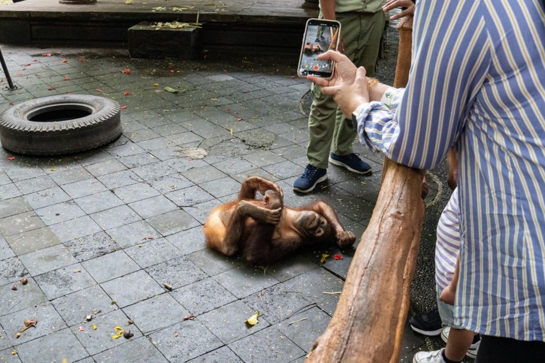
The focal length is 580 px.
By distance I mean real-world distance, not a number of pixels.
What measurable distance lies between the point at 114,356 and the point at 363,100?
2.04 m

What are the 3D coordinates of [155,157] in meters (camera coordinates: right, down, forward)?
(-1.15, -0.23, 5.68)

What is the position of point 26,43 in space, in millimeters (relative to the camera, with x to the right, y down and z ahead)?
(-4331, -2429, 10165)

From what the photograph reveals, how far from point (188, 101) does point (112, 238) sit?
3.43 metres

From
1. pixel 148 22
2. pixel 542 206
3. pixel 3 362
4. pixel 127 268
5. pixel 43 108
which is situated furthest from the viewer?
pixel 148 22

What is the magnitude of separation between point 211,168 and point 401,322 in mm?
3624

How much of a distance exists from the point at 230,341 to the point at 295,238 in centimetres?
105

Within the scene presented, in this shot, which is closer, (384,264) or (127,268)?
(384,264)

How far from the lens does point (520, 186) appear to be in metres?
1.39

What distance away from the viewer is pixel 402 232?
5.48ft

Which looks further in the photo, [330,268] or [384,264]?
[330,268]

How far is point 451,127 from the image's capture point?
4.95 feet

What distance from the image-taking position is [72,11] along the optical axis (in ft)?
32.4

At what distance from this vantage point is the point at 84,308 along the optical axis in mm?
3470

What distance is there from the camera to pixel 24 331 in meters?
3.27

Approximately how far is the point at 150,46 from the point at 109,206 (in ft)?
16.7

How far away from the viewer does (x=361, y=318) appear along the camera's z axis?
4.35 ft

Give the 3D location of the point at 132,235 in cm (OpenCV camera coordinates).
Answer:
(-104, 40, 428)

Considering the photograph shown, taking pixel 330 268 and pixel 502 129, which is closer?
pixel 502 129

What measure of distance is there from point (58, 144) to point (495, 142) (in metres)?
4.94

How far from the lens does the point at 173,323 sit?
3.35 m

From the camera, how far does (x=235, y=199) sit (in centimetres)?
468

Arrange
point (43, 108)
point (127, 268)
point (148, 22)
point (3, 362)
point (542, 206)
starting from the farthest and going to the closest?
point (148, 22) → point (43, 108) → point (127, 268) → point (3, 362) → point (542, 206)
